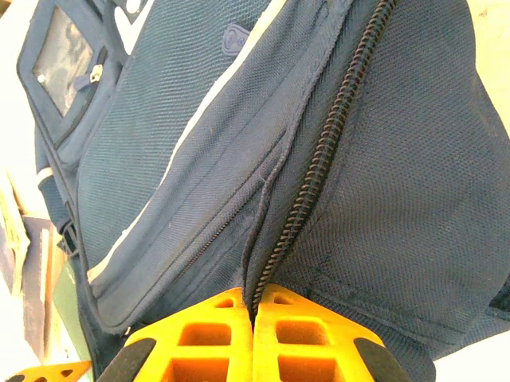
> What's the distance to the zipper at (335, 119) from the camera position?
3.6 inches
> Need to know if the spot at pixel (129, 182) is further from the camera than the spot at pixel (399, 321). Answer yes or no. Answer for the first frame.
yes
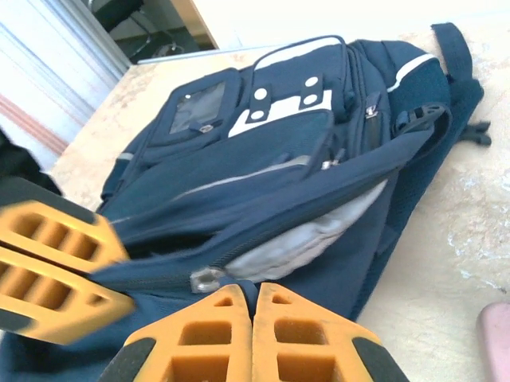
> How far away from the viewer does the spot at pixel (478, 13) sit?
15.8 inches
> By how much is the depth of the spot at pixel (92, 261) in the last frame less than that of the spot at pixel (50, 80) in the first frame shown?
7.0 inches
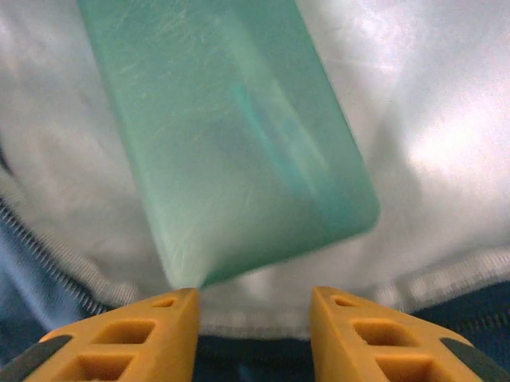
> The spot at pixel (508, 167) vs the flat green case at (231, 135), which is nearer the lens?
the flat green case at (231, 135)
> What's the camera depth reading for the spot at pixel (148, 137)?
3.9 inches
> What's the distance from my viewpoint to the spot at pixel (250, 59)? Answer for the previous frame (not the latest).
21.6 inches
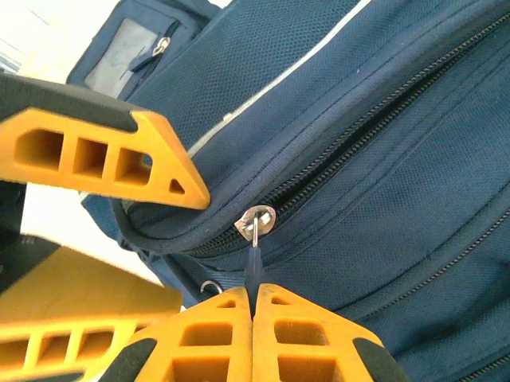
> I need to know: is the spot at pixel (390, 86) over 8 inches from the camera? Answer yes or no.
no
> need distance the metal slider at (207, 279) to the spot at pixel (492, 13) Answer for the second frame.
19.2 inches
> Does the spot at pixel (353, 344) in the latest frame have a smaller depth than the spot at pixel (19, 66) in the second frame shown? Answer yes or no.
yes
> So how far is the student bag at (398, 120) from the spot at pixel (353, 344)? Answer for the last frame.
2.7 inches
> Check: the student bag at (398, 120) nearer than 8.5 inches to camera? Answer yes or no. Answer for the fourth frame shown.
yes
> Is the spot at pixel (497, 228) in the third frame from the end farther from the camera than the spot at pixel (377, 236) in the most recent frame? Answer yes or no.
yes
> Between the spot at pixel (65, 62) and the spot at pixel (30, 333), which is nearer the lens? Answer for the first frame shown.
the spot at pixel (65, 62)
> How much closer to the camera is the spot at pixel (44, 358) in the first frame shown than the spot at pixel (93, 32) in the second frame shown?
10.5 inches
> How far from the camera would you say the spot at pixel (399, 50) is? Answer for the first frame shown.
3.9 inches
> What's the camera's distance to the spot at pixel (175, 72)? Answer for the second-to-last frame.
3.9 inches
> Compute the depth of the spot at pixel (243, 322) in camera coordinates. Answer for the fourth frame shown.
2.8 inches
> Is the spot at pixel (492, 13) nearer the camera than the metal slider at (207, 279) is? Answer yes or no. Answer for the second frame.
no
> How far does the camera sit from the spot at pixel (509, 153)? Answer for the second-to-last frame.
4.7 inches
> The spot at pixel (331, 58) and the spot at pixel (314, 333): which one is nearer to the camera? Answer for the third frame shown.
the spot at pixel (314, 333)
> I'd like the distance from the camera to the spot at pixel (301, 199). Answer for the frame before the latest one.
3.8 inches
